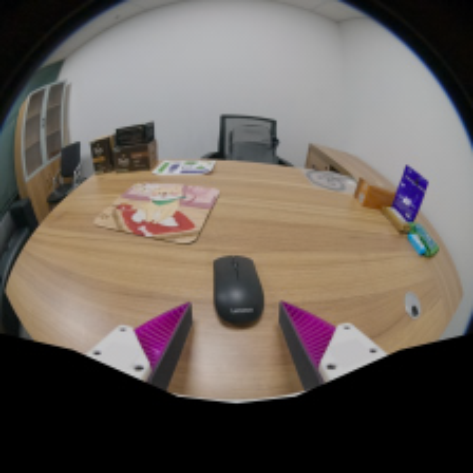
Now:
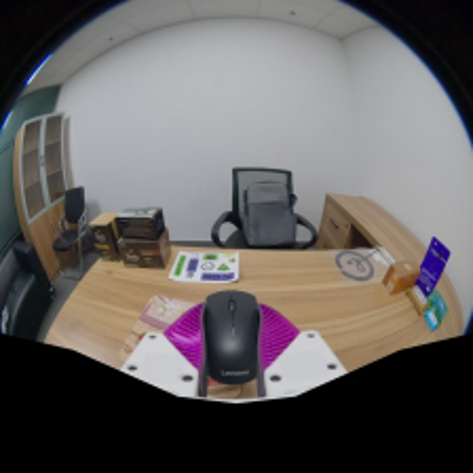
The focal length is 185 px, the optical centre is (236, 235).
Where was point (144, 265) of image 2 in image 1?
[133, 168]
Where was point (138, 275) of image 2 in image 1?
[126, 175]
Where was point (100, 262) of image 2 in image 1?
[94, 176]
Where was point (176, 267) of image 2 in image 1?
[160, 167]
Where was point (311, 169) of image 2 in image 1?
[297, 124]
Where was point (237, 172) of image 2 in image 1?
[225, 118]
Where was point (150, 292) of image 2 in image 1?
[135, 182]
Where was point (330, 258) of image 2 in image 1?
[301, 172]
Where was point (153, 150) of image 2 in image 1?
[148, 104]
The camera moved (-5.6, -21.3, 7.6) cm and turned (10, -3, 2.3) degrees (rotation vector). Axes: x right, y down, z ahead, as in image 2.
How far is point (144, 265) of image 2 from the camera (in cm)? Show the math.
In image 1: (133, 168)
Lens distortion: too large to triangulate
Depth ≈ 51.6 cm
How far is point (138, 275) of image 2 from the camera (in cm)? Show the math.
In image 1: (126, 175)
Lens distortion: too large to triangulate
Depth ≈ 49.2 cm
